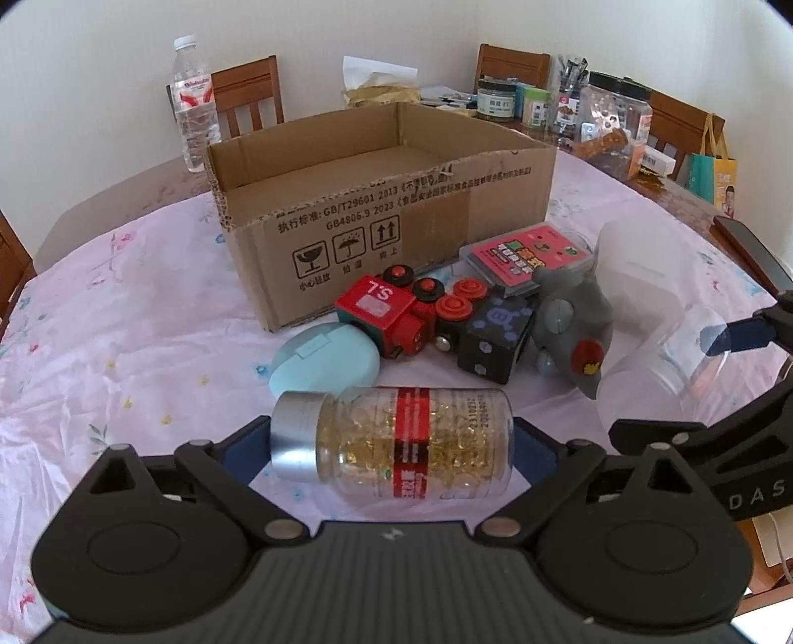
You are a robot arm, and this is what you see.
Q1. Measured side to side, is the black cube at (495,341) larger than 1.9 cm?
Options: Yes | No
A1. Yes

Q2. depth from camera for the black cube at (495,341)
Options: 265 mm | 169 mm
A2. 169 mm

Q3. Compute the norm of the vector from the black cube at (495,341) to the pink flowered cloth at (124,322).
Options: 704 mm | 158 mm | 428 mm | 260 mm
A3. 260 mm

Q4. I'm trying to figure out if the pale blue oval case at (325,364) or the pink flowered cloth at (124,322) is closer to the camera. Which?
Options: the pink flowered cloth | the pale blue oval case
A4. the pale blue oval case

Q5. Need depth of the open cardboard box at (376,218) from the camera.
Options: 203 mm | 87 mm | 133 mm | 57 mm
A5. 203 mm

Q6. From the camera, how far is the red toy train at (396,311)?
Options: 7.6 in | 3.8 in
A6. 7.6 in

